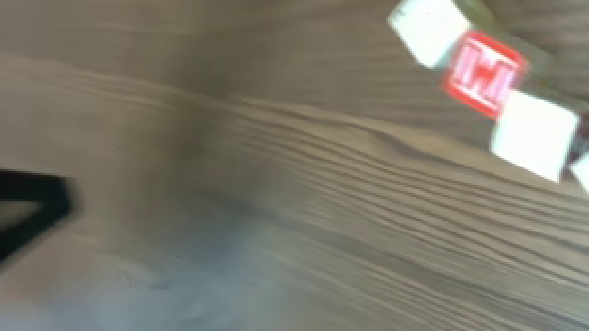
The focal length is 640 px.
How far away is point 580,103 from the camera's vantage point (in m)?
0.25

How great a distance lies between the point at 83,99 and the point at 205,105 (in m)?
0.20

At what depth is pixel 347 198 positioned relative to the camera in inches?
14.67

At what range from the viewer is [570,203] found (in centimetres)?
27.0

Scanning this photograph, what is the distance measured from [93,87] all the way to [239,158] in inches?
8.71

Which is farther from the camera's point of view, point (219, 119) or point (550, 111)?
point (219, 119)

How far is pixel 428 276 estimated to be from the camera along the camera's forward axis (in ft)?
1.10

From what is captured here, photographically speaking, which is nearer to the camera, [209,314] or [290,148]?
[290,148]

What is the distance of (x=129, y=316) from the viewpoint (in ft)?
1.95

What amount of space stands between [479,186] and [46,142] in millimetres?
522

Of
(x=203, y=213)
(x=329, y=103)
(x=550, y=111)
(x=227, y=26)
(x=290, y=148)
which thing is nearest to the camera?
(x=550, y=111)

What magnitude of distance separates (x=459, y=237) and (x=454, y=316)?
0.139 feet

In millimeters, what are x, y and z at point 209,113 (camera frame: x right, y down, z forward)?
(-59, -38, 466)

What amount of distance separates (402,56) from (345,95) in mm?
47

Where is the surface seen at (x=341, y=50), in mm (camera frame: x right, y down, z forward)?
(28, -66, 363)

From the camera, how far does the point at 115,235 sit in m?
0.60

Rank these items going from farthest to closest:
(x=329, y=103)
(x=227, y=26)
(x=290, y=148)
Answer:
(x=227, y=26), (x=290, y=148), (x=329, y=103)

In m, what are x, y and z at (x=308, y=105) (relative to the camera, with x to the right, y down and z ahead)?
(0.009, -0.037, 0.389)

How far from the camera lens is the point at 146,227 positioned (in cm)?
55.2

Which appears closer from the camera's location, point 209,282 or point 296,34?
point 296,34

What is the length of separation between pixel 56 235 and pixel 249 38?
38.2 cm

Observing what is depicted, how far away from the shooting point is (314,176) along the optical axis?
39.2cm

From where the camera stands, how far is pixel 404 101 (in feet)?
1.09
